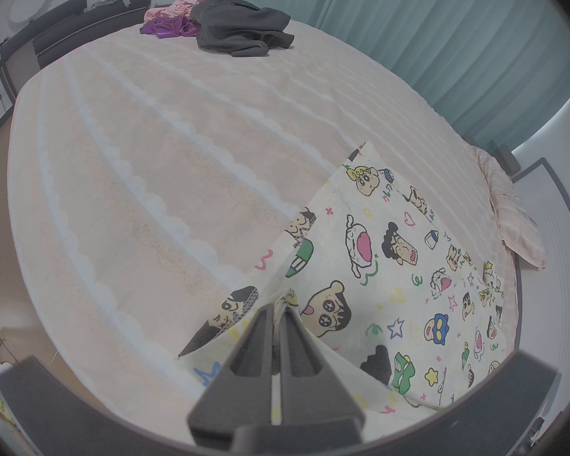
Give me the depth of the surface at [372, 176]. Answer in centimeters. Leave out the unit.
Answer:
20.1
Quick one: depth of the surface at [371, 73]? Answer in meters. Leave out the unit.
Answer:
0.471
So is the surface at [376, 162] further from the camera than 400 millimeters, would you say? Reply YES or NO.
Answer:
NO
